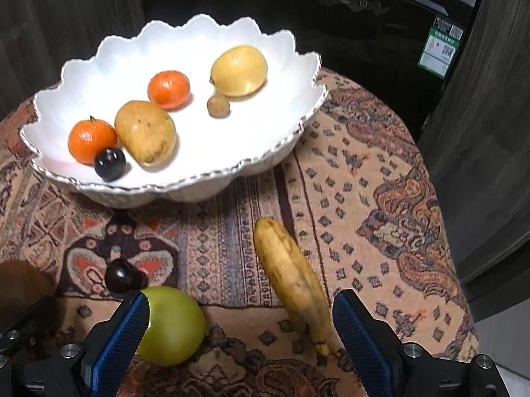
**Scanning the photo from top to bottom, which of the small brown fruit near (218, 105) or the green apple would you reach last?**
the green apple

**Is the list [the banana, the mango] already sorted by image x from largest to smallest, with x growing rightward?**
yes

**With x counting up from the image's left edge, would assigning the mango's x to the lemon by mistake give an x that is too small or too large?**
too small

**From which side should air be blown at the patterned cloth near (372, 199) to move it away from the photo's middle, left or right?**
left

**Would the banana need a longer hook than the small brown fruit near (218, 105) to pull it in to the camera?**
no

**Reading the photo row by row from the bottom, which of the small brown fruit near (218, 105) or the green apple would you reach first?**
the green apple

